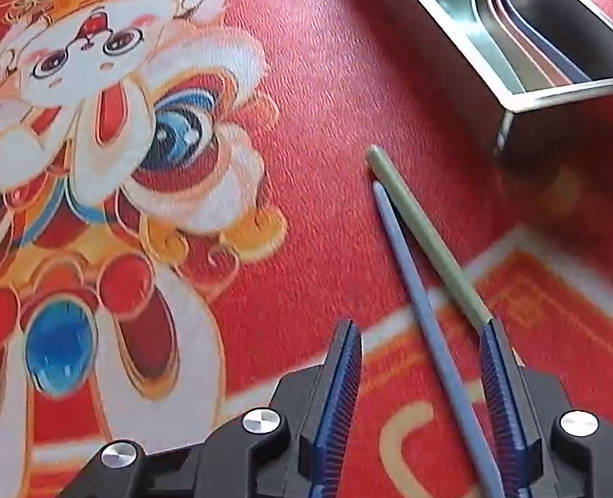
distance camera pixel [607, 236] 0.169m.
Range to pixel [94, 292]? 0.178m.
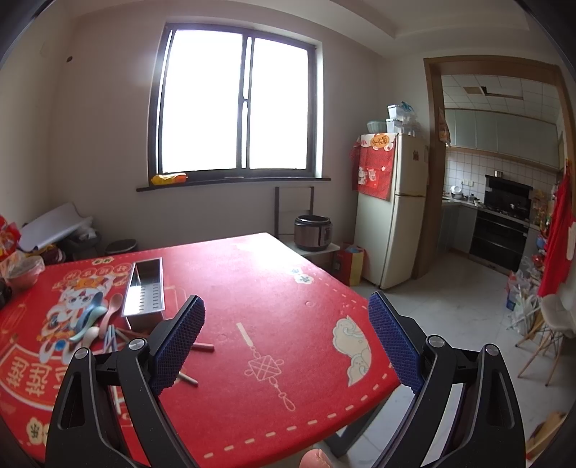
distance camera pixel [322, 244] 1.570m.
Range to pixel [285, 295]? 0.516m.
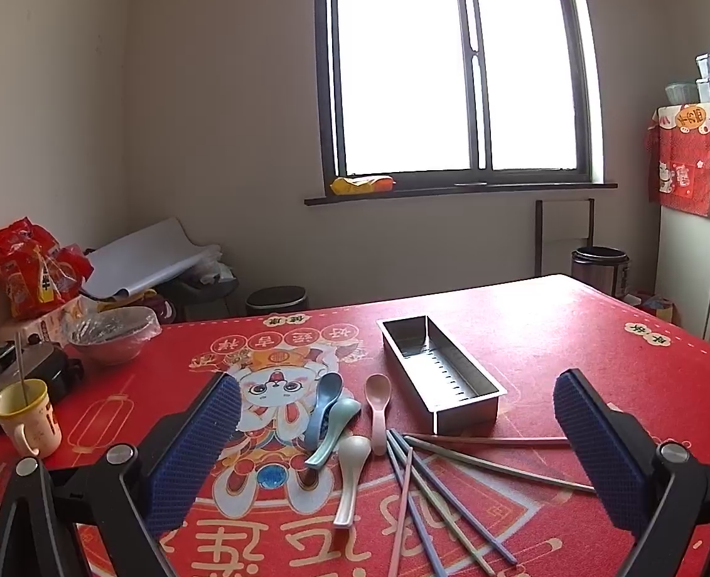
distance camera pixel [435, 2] 1.433m.
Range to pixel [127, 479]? 0.068m.
